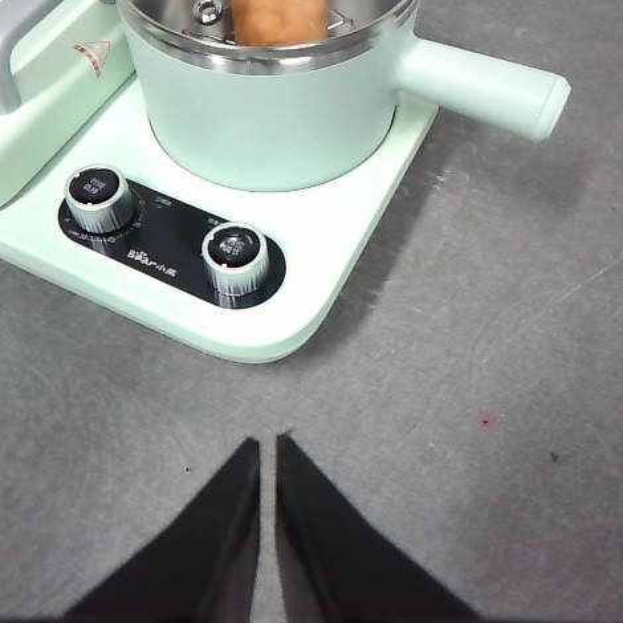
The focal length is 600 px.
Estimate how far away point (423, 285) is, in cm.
37.1
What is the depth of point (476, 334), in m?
0.35
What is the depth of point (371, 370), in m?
0.34
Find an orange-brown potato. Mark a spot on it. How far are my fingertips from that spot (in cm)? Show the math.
Where the fingertips would meet: pixel (269, 456), depth ≈ 12.3 cm
Orange-brown potato: pixel (264, 20), depth ≈ 30.0 cm
Forward = object depth − fingertip depth = 30.0 − 12.3 = 17.7 cm
Right of the fingertips ≈ -0.1 cm
Down from the fingertips ≈ -17.6 cm
Straight-line distance = √(forward² + right² + down²) = √(17.7² + (-0.1)² + (-17.6)²) = 25.0 cm
